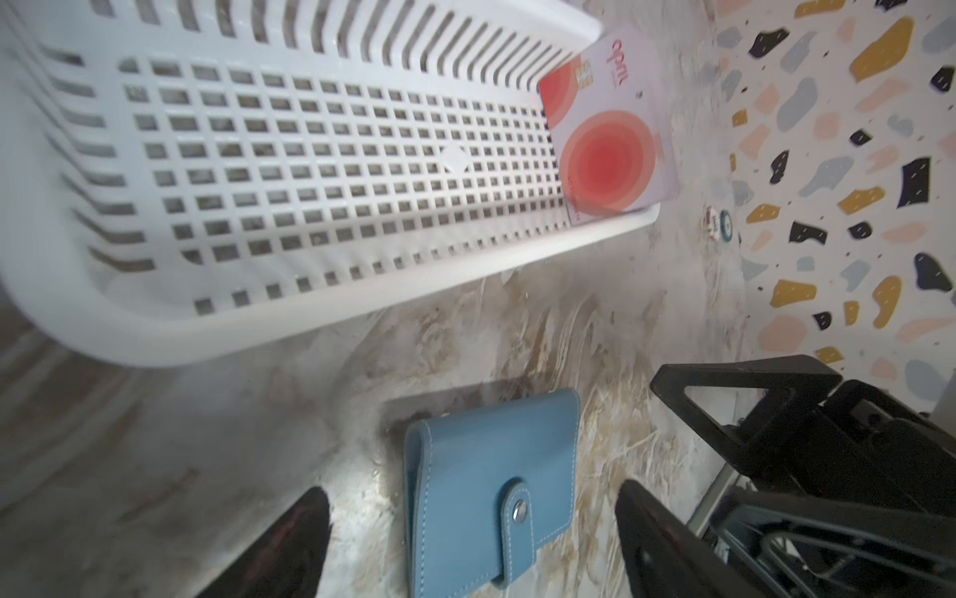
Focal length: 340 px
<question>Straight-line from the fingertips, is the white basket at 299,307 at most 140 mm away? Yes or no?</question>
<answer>yes</answer>
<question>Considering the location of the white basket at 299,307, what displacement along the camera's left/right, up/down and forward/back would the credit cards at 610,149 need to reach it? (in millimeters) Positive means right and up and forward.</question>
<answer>[-122, -88, -112]</answer>
